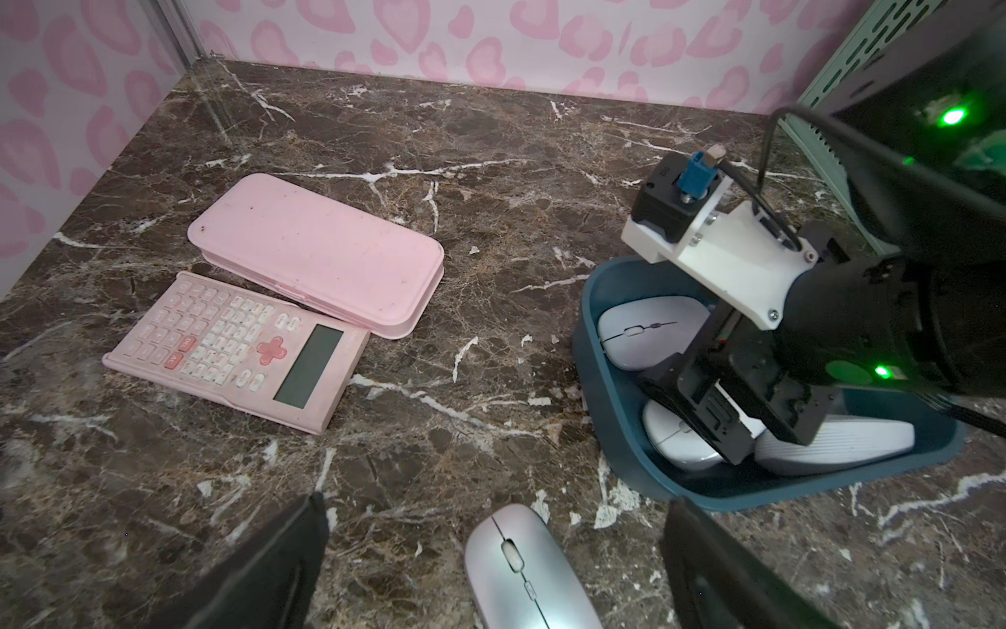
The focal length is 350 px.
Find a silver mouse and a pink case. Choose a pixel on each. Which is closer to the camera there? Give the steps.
Silver mouse: pixel (522, 577), depth ~ 19.8 cm
Pink case: pixel (333, 256), depth ~ 28.8 cm
Compare the depths: 19.8 < 28.8
Closer to the camera: silver mouse
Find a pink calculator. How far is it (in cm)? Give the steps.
Location: (225, 344)
Edge pixels: (142, 317), (346, 383)
Span in the image = sqrt((346 - 142)**2 + (383 - 317)**2) = 214 px
Actual span ~ 16.1 cm
Distance = focal length * actual span / span in the image = 350 * 16.1 / 214 = 26.3 cm
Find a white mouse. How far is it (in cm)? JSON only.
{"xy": [647, 331], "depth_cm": 28.6}
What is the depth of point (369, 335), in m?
0.280
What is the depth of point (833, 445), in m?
0.217
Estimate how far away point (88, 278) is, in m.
0.290
